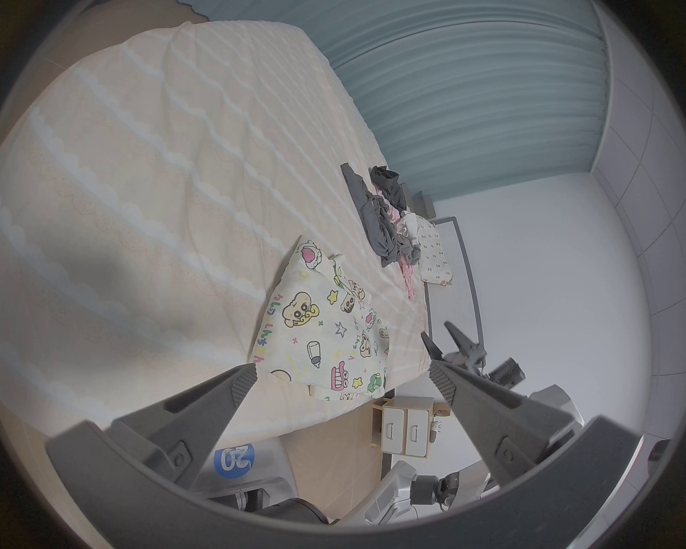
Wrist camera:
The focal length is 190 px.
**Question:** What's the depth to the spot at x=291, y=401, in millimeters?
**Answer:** Maybe 213 mm.

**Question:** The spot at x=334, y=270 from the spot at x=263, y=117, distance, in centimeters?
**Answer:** Approximately 30.1 cm.

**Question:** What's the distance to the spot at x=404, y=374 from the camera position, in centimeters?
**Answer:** Around 69.4 cm.

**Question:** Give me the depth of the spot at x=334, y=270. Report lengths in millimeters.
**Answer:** I'd say 308 mm.

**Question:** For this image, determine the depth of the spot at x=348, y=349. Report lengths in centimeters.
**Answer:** 27.0 cm, roughly.

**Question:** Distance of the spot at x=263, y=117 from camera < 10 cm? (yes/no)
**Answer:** no

